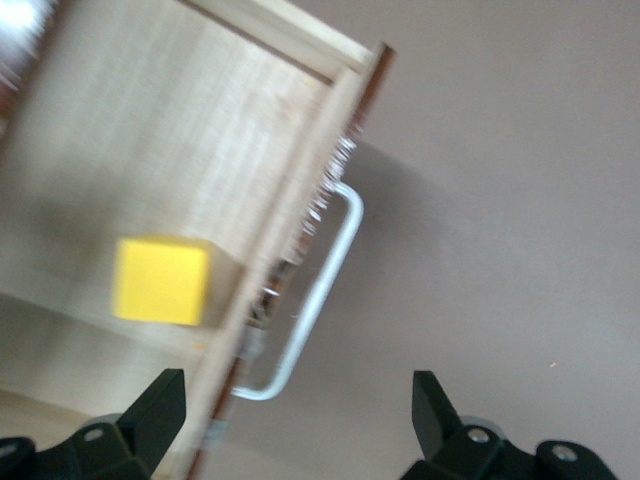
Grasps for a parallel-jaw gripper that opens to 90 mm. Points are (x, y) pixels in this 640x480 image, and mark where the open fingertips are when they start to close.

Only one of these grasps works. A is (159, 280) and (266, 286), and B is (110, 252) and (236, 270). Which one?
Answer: B

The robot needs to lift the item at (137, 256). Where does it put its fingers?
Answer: [[117, 267], [226, 280]]

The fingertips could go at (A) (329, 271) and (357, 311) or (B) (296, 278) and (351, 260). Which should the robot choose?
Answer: B

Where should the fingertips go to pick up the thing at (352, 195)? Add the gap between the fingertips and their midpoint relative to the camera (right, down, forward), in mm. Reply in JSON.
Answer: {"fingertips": [[291, 301], [322, 310]], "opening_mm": 31, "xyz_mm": [-15, 59, 373]}

